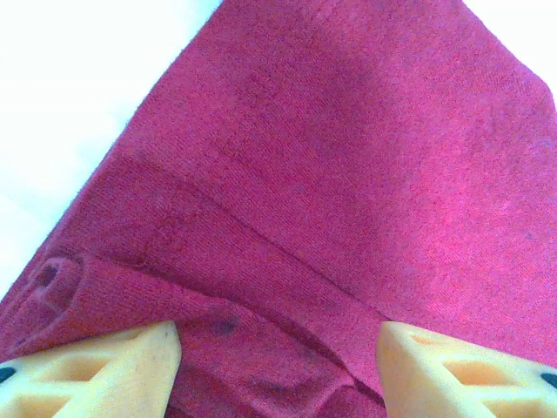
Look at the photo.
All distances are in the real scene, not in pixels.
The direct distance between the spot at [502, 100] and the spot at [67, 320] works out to 0.153 m.
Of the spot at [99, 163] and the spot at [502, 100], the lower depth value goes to the spot at [99, 163].
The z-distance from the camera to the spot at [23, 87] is 0.081 m.
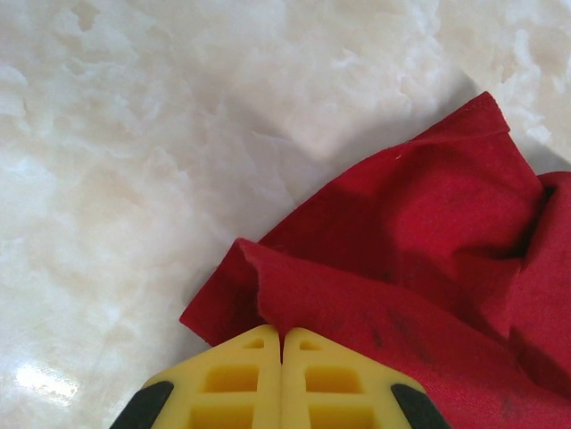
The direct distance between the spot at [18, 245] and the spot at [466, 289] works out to 0.235 m.
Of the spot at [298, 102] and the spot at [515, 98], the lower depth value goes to the spot at [298, 102].
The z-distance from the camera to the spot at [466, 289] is 0.202 m.
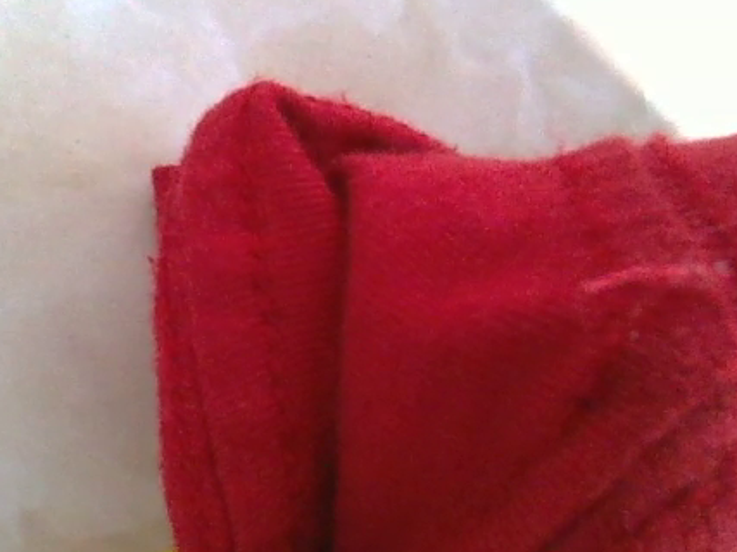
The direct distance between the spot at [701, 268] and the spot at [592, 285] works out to 0.011 m.
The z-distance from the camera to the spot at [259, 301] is 0.066 m.
